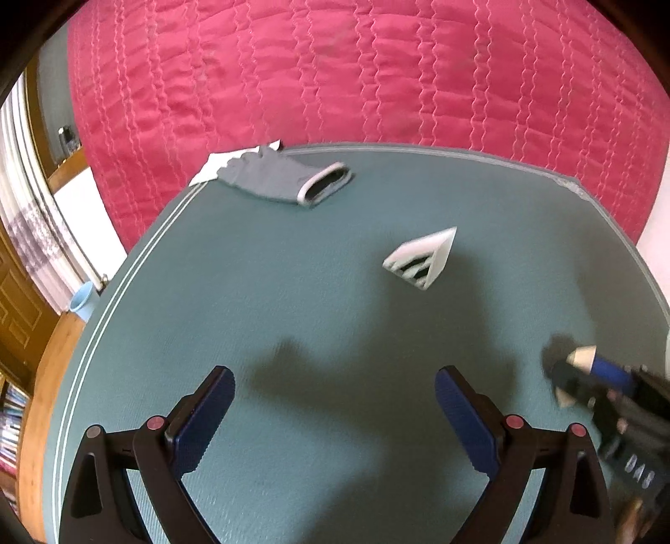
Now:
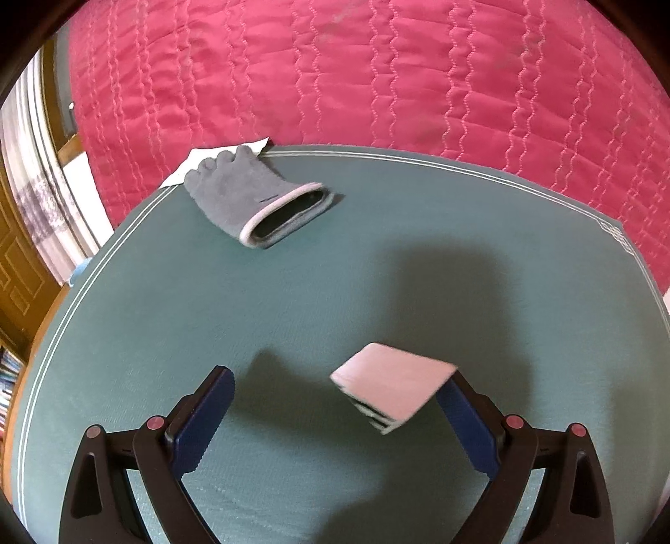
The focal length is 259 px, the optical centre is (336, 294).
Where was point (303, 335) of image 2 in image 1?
[358, 247]
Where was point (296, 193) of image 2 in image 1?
[328, 171]
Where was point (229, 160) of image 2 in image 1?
[259, 156]
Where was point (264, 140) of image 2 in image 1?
[276, 142]
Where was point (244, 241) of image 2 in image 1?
[301, 199]
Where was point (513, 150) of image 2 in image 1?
[475, 132]
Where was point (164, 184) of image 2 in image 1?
[193, 183]
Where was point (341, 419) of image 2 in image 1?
[397, 284]
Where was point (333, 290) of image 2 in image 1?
[369, 223]
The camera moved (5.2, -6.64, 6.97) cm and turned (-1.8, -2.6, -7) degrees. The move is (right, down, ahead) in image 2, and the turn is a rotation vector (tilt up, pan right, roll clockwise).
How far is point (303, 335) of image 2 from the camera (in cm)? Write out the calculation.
In image 1: (358, 247)
Lens distortion: small
Without the rotation = (358, 247) rotated by (1.8, 2.6, 7) degrees = (376, 242)
Parallax in y = 242 - 335 = -93 px
Pixels from centre = 242 - 294 = -52 px
Depth = (focal length × move down - pixels from centre × move ahead) / parallax = (259 × (-6.64) - (-52) × 6.97) / (-93) = (-1719.76 - (-362.44)) / (-93) = -1357.32 / (-93) = 14.6 cm
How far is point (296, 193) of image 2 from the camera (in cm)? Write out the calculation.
In image 1: (328, 171)
Lens distortion: too large to triangulate
Depth ≈ 17.9 cm
